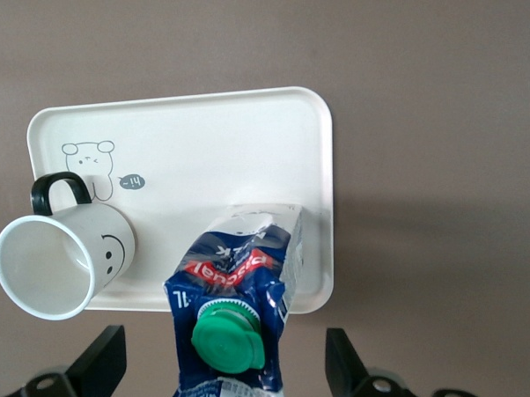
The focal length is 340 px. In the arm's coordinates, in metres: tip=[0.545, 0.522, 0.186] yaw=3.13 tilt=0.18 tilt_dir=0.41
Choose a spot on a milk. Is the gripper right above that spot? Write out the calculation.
Milk: at (241, 263)
Where the gripper would land: (228, 336)
Error right in the picture: about 0.002 m
Error up in the picture: about 0.028 m
Picture right, in the arm's axes = (cos(yaw), sin(yaw)) = (cos(3.13), sin(3.13)) = (-1.000, 0.012)
Picture up, in the arm's axes = (-sin(yaw), cos(yaw)) = (-0.012, -1.000)
Move = error right * picture right + error up * picture up = 0.002 * (-1.000, 0.012) + 0.028 * (-0.012, -1.000) = (-0.002, -0.028) m
Target = tip + move = (0.545, 0.522) + (-0.002, -0.028) = (0.543, 0.494) m
Distance to move = sqrt((-0.002)^2 + (-0.028)^2) = 0.028 m
Lined up (within 0.02 m)? 0.028 >= 0.02, so no
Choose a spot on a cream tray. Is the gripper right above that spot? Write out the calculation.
Cream tray: at (231, 149)
Where the gripper would land: (228, 336)
Error right in the picture: about -0.035 m
Error up in the picture: about 0.088 m
Picture right, in the arm's axes = (cos(yaw), sin(yaw)) = (cos(3.13), sin(3.13)) = (-1.000, 0.012)
Picture up, in the arm's axes = (-sin(yaw), cos(yaw)) = (-0.012, -1.000)
Move = error right * picture right + error up * picture up = -0.035 * (-1.000, 0.012) + 0.088 * (-0.012, -1.000) = (0.034, -0.088) m
Target = tip + move = (0.545, 0.522) + (0.034, -0.088) = (0.579, 0.434) m
Distance to move = sqrt(0.034^2 + (-0.088)^2) = 0.094 m
Lined up (within 0.02 m)? 0.094 >= 0.02, so no
